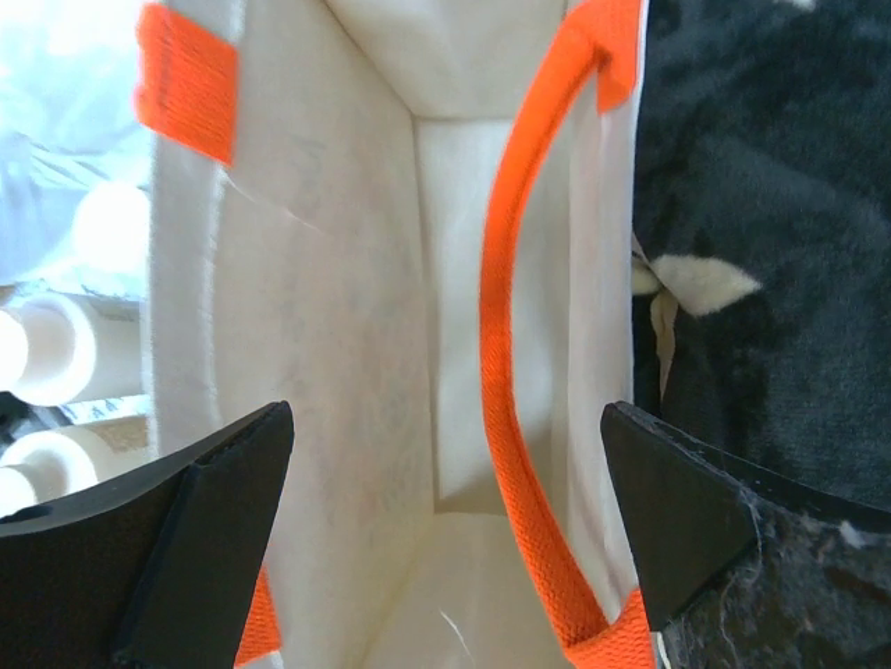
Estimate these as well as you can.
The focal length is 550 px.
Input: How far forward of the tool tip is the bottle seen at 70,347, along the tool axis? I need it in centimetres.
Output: 11.9
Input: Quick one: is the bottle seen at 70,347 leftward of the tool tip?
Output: Yes
